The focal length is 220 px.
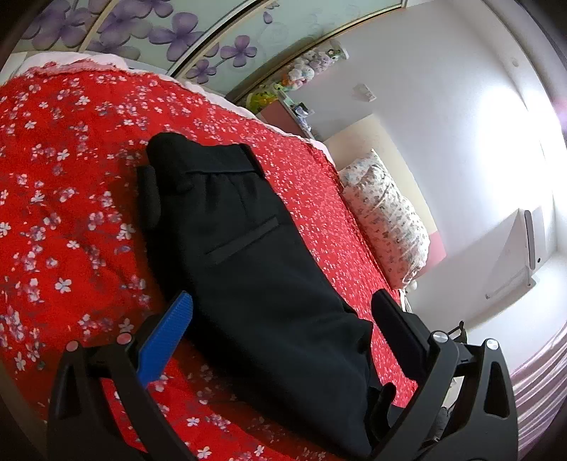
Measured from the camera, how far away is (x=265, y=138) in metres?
0.49

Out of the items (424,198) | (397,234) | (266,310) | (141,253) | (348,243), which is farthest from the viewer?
(424,198)

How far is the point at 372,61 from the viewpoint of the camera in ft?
4.54

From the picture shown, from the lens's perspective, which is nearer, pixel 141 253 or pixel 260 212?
pixel 141 253

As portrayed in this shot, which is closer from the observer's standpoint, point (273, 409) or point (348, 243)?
point (273, 409)

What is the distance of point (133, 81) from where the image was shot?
14.5 centimetres

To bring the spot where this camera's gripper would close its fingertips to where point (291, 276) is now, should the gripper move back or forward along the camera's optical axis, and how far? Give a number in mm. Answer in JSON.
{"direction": "forward", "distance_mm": 76}

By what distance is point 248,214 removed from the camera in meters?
0.19

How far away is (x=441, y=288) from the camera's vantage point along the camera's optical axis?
173.1cm

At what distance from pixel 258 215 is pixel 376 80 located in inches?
78.06

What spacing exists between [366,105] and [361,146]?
408mm

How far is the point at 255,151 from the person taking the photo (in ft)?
1.28

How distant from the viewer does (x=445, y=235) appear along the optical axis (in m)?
1.62

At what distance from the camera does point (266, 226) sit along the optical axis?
0.705 ft

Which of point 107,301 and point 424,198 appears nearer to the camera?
point 107,301

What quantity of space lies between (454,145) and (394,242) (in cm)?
128.9

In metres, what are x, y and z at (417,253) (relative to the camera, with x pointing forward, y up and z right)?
(1.083, -0.126, 0.778)

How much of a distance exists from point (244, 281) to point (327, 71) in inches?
80.64

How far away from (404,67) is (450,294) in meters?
2.28

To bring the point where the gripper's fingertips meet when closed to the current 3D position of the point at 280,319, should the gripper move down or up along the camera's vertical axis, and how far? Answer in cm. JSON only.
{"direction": "down", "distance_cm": 3.5}

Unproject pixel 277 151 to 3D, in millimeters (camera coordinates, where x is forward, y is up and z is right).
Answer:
(524, 203, -13)

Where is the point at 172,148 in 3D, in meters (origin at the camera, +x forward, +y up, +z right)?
(0.130, 0.059, -0.077)

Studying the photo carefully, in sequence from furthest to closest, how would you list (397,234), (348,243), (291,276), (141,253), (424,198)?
(424,198), (397,234), (348,243), (291,276), (141,253)

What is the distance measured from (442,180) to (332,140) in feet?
3.46

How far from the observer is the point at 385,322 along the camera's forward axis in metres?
0.09

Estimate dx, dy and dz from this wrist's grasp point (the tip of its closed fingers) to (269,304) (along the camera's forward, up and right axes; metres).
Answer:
(0.032, -0.021, -0.010)

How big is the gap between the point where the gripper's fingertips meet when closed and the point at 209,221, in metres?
0.07
